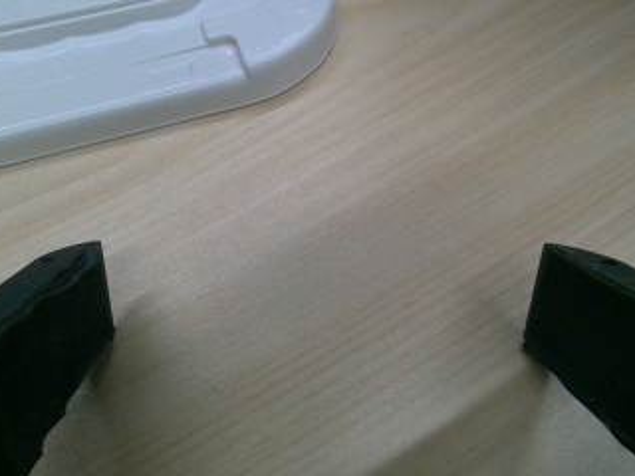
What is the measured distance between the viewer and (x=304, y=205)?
115 mm

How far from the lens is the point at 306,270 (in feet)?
0.350

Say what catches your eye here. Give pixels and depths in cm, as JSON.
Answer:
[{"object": "white lid", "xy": [58, 80], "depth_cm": 11.5}]

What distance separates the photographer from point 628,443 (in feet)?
0.233

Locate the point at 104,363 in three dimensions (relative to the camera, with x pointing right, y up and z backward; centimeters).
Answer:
(-4.8, -2.9, -9.3)

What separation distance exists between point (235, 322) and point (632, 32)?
161 millimetres

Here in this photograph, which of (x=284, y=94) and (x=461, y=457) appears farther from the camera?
(x=284, y=94)

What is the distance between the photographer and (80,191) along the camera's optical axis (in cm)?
11.1

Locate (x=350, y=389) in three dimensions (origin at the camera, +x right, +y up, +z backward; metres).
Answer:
(0.007, -0.033, -0.096)

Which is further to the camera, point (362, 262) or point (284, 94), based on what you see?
point (284, 94)

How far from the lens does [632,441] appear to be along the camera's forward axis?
7.1 cm

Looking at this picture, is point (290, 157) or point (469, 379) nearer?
point (469, 379)

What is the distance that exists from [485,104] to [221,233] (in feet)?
0.290

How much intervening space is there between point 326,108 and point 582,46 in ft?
0.293

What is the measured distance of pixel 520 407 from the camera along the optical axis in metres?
0.097

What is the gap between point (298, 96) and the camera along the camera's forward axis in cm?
13.1

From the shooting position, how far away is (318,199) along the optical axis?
0.380 feet
